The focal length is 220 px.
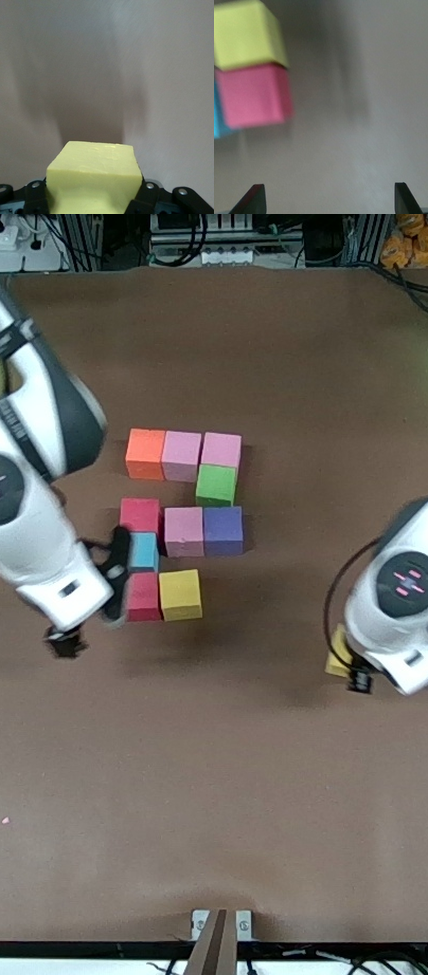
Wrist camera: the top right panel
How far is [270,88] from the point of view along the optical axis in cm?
24.8

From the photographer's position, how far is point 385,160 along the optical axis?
0.960 feet

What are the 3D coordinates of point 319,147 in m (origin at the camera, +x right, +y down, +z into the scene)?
(-0.001, 0.055, 0.298)

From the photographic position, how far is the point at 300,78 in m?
0.29

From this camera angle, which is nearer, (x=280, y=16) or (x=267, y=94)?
(x=267, y=94)

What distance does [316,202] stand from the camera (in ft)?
1.00

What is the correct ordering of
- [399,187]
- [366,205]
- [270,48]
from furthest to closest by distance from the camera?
[366,205] > [270,48] > [399,187]

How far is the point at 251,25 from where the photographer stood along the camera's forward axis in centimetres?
24.2

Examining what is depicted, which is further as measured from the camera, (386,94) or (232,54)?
(386,94)

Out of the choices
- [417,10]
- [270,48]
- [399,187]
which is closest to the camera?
[399,187]

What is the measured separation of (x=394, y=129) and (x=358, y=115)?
0.05 m

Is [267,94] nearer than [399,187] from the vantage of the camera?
No

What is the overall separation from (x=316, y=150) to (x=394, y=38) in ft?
0.60

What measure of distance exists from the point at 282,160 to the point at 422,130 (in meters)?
0.20

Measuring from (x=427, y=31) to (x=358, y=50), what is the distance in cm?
9.6

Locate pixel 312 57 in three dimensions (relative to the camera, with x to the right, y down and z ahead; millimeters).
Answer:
(-11, -65, 291)

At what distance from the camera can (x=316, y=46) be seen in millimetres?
289

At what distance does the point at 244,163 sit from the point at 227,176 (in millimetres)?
29

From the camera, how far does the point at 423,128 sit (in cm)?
28.6

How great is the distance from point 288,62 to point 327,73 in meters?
0.05

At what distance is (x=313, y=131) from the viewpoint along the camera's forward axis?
11.70 inches

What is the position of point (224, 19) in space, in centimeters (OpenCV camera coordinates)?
(-10.2, -9.3, 24.4)

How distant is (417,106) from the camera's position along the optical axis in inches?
11.19
